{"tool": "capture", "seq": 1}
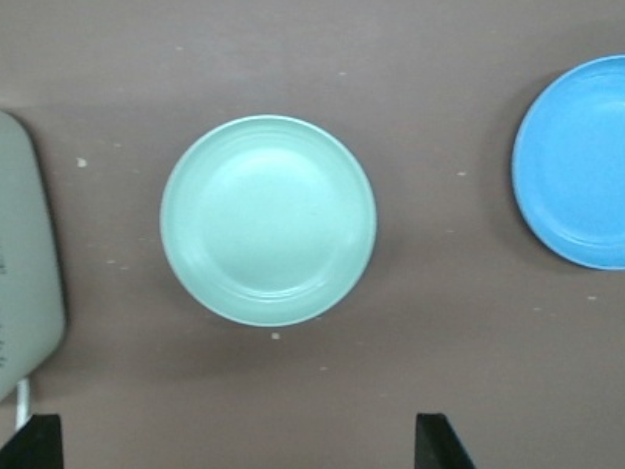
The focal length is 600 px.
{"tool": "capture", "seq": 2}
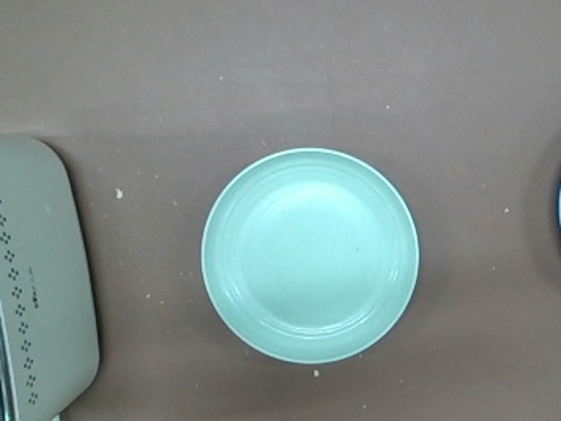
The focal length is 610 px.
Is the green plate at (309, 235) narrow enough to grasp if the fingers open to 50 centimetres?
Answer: yes
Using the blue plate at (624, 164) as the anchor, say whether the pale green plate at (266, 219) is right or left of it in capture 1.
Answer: left
